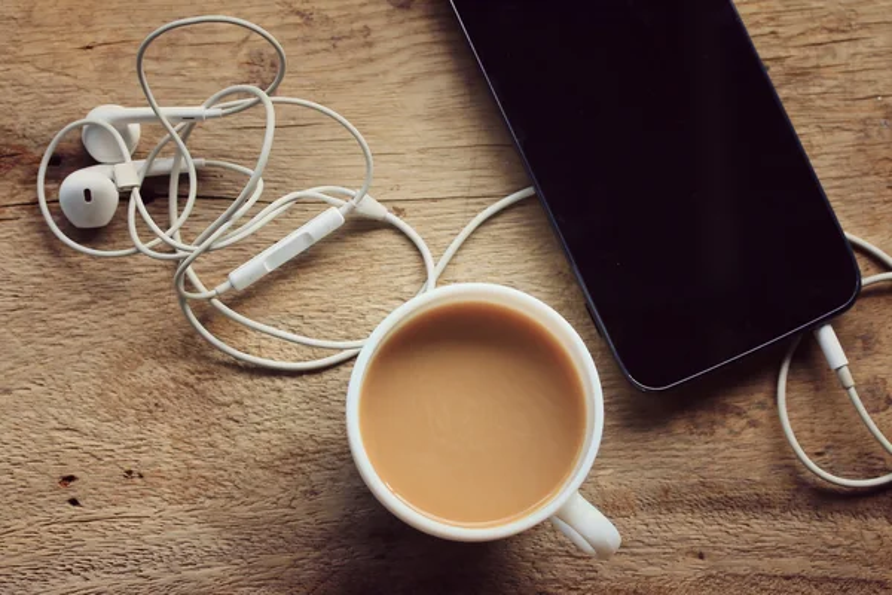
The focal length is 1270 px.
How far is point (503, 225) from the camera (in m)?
0.375
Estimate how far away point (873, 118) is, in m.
0.382
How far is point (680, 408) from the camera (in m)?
0.370
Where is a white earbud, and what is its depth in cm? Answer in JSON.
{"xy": [131, 127], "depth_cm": 36.3}
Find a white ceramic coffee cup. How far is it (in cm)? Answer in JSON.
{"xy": [567, 497], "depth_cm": 32.4}
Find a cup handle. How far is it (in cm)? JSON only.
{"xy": [587, 527], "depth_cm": 32.6}
